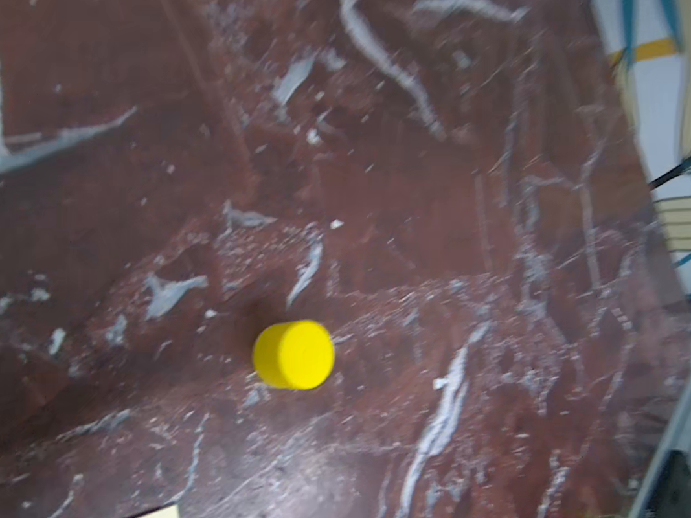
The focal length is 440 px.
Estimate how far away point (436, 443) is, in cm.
23.8
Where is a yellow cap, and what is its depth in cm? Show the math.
Position in the image: (293, 349)
Edges: (252, 354), (333, 354)
Span in pixels = 333 − 252 = 81 px
True span ≈ 3.3 cm
Distance from the camera = focal length × true span / span in pixels = 440 × 3.3 / 81 = 17.9 cm
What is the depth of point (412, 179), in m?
0.248
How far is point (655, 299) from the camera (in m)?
0.416
